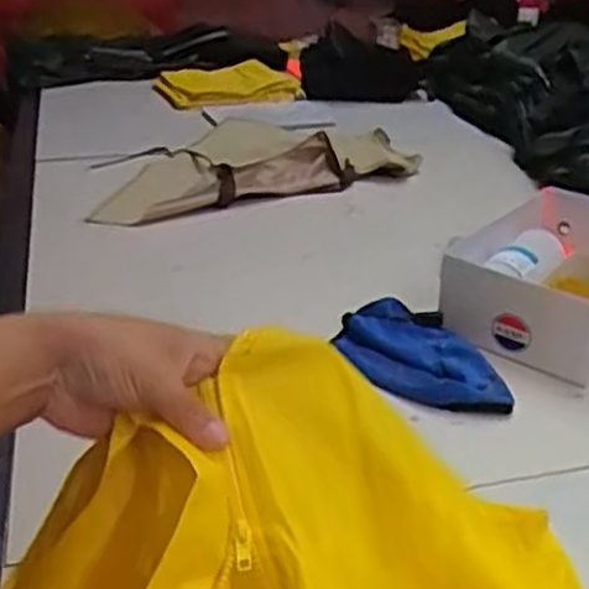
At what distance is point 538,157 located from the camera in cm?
183.9

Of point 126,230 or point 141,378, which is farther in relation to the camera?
point 126,230

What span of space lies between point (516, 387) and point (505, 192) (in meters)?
0.746

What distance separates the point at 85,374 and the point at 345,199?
4.360 ft

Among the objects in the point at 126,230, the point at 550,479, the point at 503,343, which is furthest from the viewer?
the point at 126,230

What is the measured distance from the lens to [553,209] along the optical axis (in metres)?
1.370

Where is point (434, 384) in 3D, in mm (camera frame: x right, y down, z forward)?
(178, 114, 1045)

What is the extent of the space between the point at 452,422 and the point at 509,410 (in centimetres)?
8.7

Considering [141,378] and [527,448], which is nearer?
[141,378]

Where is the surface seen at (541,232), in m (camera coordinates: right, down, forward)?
(0.395, -0.100, 1.325)

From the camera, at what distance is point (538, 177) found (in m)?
1.763

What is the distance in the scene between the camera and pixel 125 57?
2.150 meters

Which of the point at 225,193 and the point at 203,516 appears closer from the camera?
the point at 203,516

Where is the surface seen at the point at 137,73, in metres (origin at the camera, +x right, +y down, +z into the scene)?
(-0.410, -0.579, 2.236)

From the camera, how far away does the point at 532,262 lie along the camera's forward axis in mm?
1243

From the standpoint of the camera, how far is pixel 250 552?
1.335ft

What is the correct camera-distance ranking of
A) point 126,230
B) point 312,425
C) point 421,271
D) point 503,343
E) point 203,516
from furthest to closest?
point 421,271 > point 126,230 > point 503,343 > point 312,425 > point 203,516

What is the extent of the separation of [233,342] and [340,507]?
11.1 cm

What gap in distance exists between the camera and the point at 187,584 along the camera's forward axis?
39.2 centimetres

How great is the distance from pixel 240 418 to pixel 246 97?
6.321ft

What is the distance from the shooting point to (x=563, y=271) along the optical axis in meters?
1.274

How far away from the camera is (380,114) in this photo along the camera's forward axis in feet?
7.601

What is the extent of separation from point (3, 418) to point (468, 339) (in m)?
0.817
